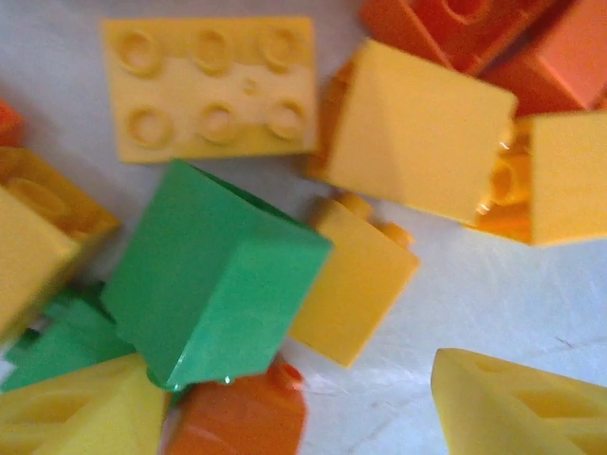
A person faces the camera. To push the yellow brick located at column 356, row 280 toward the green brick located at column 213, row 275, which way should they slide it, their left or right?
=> right
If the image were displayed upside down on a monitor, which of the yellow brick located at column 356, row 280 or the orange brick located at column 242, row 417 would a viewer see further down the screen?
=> the yellow brick
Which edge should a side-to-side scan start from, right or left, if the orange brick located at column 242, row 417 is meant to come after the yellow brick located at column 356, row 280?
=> right
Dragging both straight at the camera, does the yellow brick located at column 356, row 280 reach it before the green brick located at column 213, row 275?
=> no
